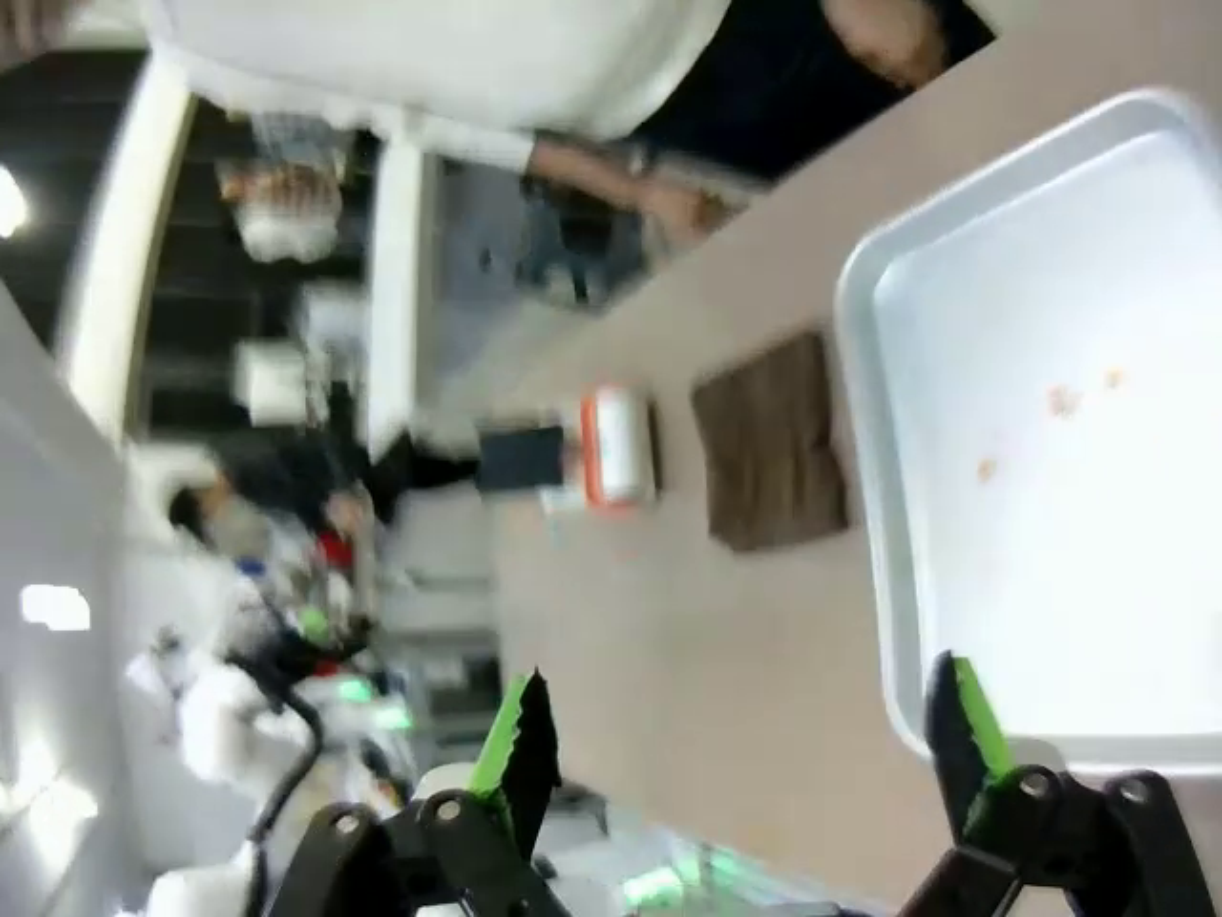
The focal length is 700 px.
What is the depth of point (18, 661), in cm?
249.2
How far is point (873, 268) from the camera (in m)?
0.446
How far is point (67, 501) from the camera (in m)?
3.546
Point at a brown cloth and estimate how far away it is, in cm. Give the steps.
Position in the image: (774, 476)
Edge pixels: (755, 359), (782, 546)
Apparent size = √((782 − 755)² + (546 − 359)²) = 189 px
Actual size ≈ 15.4 cm
Distance = focal length × actual size / apparent size = 700 × 15.4 / 189 = 57.0 cm
